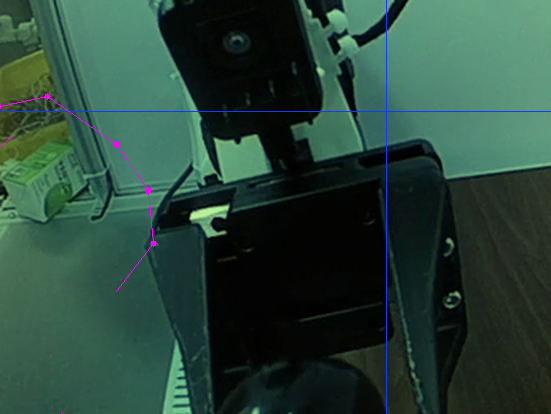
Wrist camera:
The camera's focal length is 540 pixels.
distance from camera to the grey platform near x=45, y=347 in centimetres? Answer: 57.4 cm
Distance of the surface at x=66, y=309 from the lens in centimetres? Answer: 62.1 cm
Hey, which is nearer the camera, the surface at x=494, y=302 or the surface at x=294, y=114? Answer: The surface at x=294, y=114
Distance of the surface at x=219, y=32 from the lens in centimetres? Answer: 13.2 cm
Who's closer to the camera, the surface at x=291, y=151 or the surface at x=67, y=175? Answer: The surface at x=291, y=151
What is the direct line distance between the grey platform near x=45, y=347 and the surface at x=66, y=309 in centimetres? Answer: 6.0 cm
